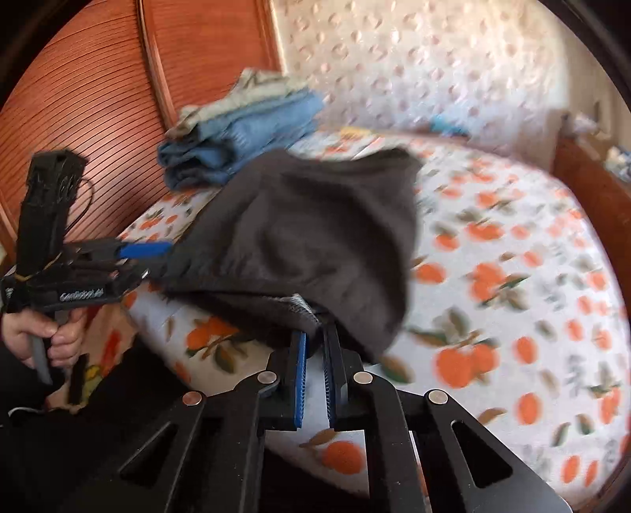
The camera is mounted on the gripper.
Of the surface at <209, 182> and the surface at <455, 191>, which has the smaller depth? surface at <455, 191>
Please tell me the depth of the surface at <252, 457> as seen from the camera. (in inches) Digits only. 1.8
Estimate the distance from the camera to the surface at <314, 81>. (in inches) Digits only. 66.6
